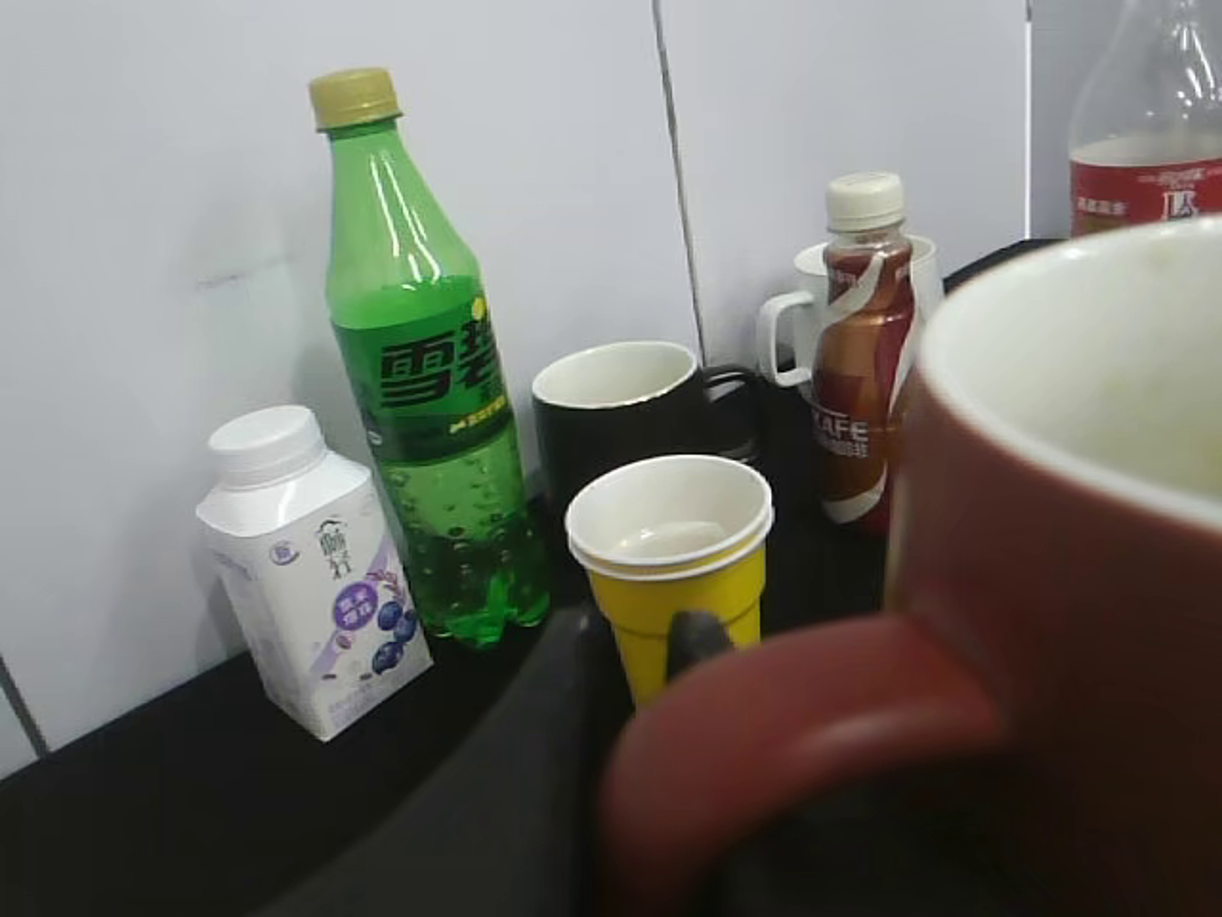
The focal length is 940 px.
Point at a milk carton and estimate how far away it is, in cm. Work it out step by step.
Location: (308, 566)
Edges: (252, 414), (364, 712)
Size in pixels = sqrt((364 - 252)**2 + (712 - 414)**2) = 318 px
Actual size ~ 12.6 cm
Distance = focal length * actual size / size in pixels = 940 * 12.6 / 318 = 37.2 cm
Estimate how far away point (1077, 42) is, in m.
0.788
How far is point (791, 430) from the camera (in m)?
0.550
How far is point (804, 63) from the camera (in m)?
0.614
